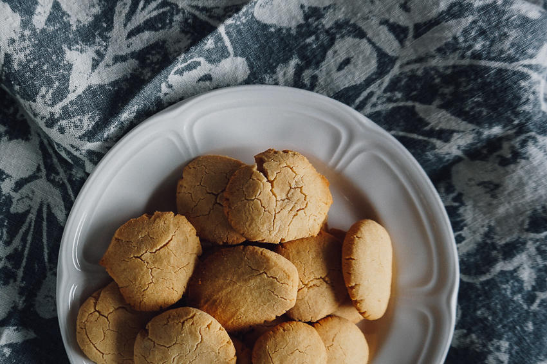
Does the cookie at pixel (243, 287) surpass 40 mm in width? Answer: yes
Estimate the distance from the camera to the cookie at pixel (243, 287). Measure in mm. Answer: around 347 mm
